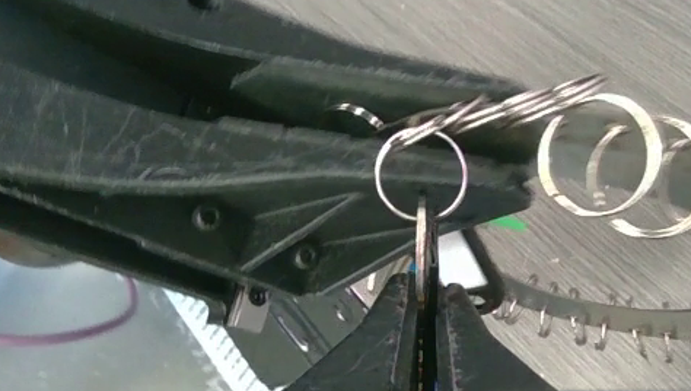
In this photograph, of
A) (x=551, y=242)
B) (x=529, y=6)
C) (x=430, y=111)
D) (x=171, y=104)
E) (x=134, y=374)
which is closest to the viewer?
(x=430, y=111)

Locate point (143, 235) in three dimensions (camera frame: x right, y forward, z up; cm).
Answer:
(-4.7, 15.8, -1.0)

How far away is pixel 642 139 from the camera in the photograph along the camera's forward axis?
106mm

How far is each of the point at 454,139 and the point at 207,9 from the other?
6.7cm

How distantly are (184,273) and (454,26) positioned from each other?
33.3cm

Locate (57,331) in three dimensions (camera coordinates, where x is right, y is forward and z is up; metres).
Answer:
(-0.264, 0.625, -0.128)

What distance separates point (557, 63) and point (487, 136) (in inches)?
12.01

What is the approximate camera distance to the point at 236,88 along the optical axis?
6.22 inches

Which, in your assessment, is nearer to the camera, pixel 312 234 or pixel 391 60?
pixel 391 60

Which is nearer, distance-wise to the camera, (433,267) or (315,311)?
(433,267)

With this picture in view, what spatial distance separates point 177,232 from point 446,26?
342 mm

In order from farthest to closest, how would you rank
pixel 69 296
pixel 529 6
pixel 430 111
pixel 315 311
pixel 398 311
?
pixel 69 296, pixel 315 311, pixel 529 6, pixel 430 111, pixel 398 311

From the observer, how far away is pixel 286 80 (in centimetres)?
14.9

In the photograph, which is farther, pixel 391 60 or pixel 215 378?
pixel 215 378

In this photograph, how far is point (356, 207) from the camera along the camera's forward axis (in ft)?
0.498

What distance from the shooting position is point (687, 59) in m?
0.360

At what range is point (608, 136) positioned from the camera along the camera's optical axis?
0.108 m

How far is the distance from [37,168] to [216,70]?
0.044 meters

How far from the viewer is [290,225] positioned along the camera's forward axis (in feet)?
0.537

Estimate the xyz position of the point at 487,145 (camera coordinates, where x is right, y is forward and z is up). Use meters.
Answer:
(0.031, 0.133, 0.011)

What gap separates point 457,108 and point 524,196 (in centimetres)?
2.4

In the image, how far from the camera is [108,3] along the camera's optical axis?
14.8cm

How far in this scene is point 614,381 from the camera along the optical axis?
35.2 cm
